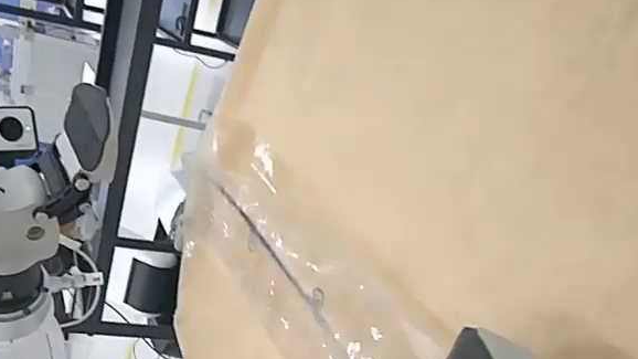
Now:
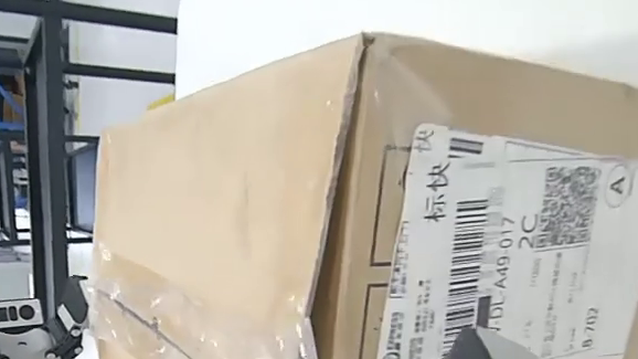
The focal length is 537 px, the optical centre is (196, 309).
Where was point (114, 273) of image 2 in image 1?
[257, 170]
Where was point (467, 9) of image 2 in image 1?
out of view
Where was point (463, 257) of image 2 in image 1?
out of view
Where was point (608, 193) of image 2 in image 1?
out of view
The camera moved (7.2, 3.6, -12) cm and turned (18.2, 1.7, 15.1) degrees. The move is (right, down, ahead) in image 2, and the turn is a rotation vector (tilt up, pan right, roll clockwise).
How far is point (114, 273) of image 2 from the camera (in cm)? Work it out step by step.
In image 1: (257, 170)
Lens distortion: small
With the camera's turn undone = (257, 170) rotated by (-18.2, -1.7, -15.1) degrees = (224, 333)
Shift in x = 224 - 114 = 110 px
Pixels from centre = 224 - 196 = 28 px
Depth = (focal length * move right - pixels from centre * move ahead) / shift = (537 * 7.2 - 28 * (-12)) / 110 = (3866.4 - (-336)) / 110 = 4202.4 / 110 = 38.2 cm
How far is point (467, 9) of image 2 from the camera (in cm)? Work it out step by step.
In image 1: out of view, so can't triangulate
Depth ≈ 28.2 cm
